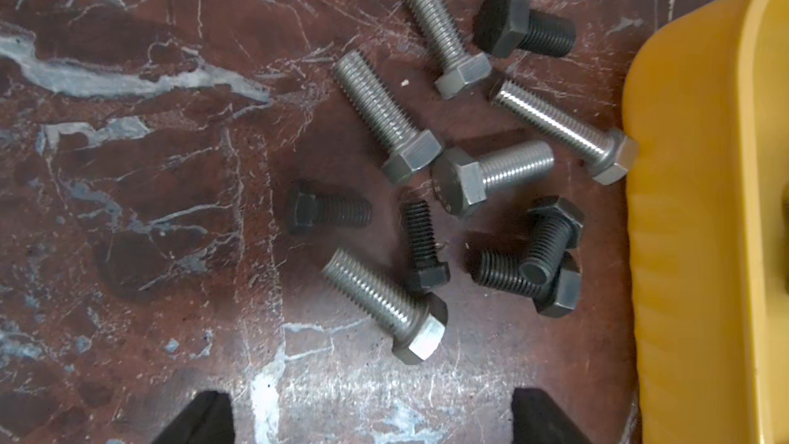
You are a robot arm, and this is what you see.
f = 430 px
Quick one: lateral offset from the jaws to the black bolt seen at column 510, row 26? (in cm) Reply in plain English. It's 5.4 centimetres right.
fingertips to the silver bolt seen at column 604, row 148, forward component along the gripper's pointing direction only? (in cm) Reply in plain English. Something like 10.7 centimetres.
Give me the in-plane correction for aiming the gripper at the silver bolt seen at column 604, row 148. (in cm) Reply in plain English. The offset is 10.1 centimetres right and 1.2 centimetres up.
Gripper vs the black bolt seen at column 510, row 26 in the camera picture: move up or move down to point straight at it? Reply in plain English. Up, toward the black bolt seen at column 510, row 26.
